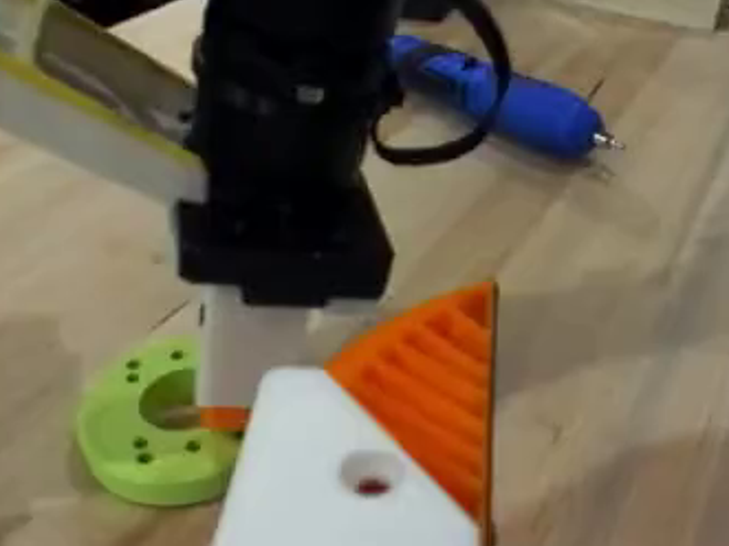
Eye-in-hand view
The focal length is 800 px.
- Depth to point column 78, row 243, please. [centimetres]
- About 49.8 centimetres
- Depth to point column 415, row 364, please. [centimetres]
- About 17.2 centimetres
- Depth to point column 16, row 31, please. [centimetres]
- About 26.4 centimetres
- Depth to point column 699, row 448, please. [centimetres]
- About 35.7 centimetres
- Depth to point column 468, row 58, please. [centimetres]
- About 60.9 centimetres
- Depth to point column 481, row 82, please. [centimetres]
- About 58.9 centimetres
